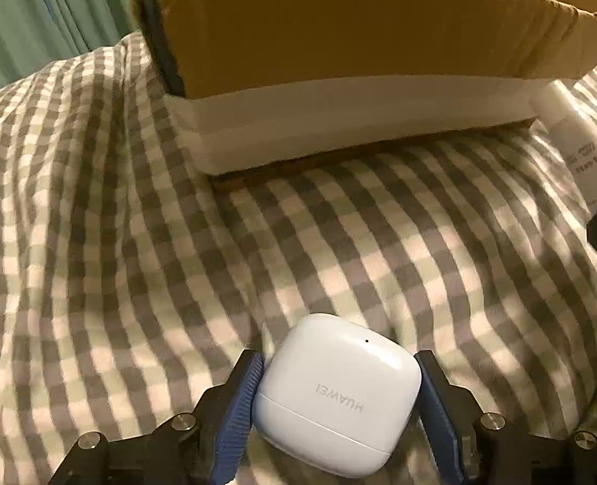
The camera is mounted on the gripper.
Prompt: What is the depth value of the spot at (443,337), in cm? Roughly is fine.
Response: approximately 11 cm

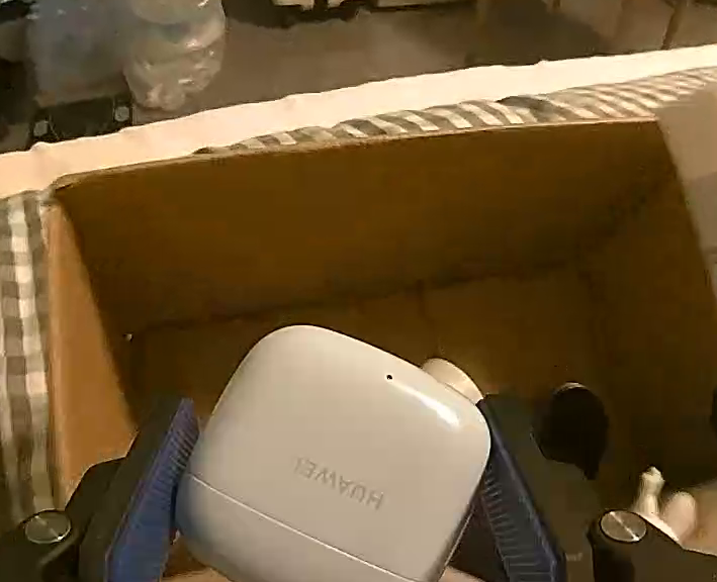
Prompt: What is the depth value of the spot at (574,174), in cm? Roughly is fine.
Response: approximately 20 cm

